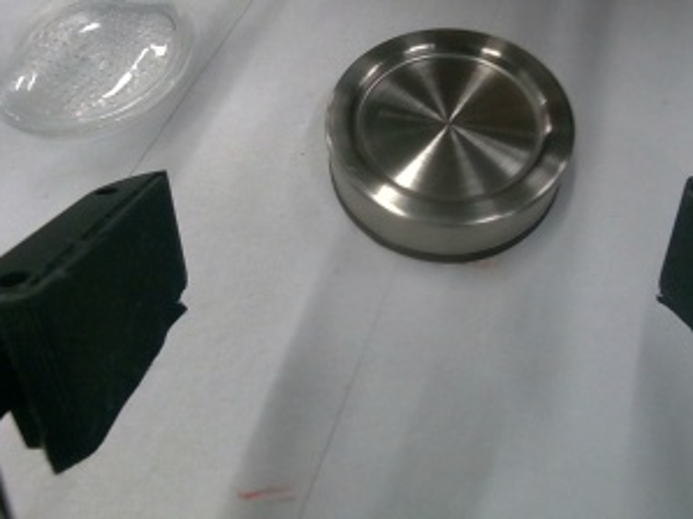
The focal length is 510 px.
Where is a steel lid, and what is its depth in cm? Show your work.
Position in the image: (450, 114)
Opposite edges: (330, 144), (571, 144)
Size in the image = 571 − 330 = 241 px
Physical size ≈ 6.9 cm
Distance = focal length × physical size / size in the image = 510 × 6.9 / 241 = 14.6 cm
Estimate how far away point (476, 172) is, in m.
0.14
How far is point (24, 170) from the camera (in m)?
0.17
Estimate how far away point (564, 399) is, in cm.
13.1
